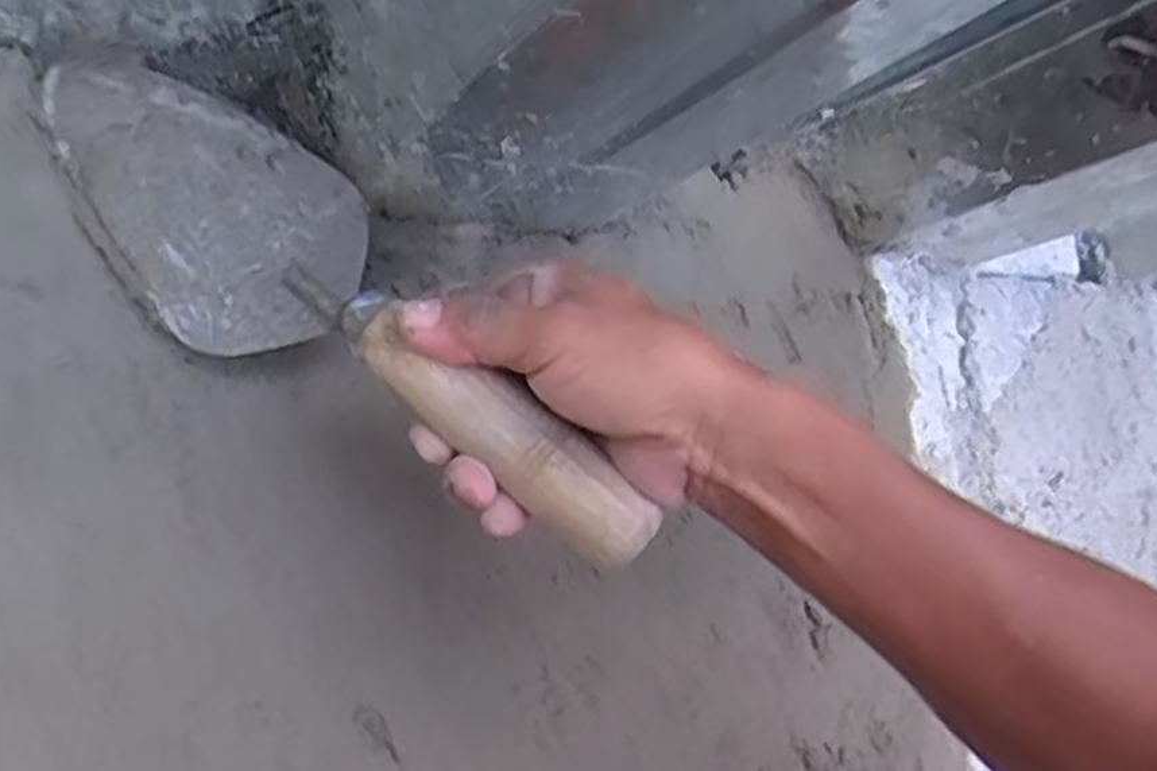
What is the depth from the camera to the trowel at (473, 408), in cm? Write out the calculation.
Edge pixels: (40, 106), (662, 519)
Actual size across the line of sight ≈ 27.8 cm
Apparent size = √((662 - 40)² + (519 - 106)²) = 747 px
Focal length ≈ 970 px
Distance from the camera = focal length × actual size / apparent size = 970 × 27.8 / 747 = 36.1 cm
